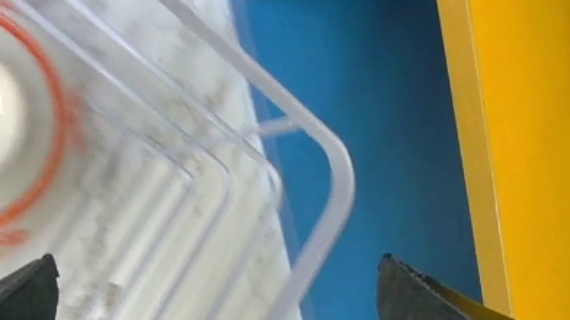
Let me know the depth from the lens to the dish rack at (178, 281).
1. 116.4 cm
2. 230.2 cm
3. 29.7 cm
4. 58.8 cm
3. 29.7 cm
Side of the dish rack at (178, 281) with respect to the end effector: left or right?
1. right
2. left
2. left
